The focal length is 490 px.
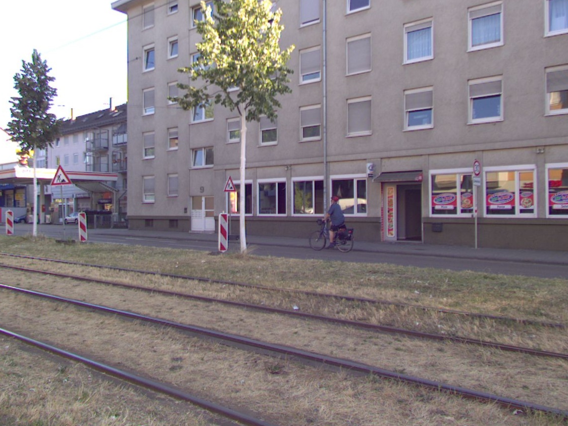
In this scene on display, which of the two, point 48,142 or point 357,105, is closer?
point 48,142

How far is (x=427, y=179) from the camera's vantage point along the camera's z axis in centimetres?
2055

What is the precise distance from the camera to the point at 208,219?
27540 mm

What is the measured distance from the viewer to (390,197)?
21.6 metres

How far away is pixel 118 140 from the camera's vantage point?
54443 mm

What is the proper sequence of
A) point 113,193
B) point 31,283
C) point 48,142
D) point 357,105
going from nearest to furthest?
point 31,283, point 48,142, point 357,105, point 113,193

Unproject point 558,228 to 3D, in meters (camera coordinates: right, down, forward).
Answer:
(9.34, 0.49, 18.06)

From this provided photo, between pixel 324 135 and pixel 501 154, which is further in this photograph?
pixel 324 135

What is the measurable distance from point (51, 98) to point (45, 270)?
10.4 metres

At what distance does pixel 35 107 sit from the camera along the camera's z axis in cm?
1898

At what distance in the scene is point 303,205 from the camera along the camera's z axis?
2993 centimetres

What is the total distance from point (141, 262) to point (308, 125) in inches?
521

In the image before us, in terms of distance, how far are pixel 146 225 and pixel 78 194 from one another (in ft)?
120

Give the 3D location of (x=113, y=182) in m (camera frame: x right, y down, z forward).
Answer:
(-18.54, -3.25, 51.87)

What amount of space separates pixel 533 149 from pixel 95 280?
51.4 feet

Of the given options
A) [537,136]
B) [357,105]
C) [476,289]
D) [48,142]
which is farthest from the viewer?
[357,105]

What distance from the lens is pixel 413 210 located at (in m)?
24.4

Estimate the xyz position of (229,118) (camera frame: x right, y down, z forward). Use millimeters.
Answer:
(-3006, -4984, 26447)

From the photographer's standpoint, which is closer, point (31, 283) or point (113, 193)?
point (31, 283)

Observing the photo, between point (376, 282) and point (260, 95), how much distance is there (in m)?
5.29

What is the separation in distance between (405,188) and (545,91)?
265 inches

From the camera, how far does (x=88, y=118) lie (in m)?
68.4

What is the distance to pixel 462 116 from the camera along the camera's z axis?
19.7m
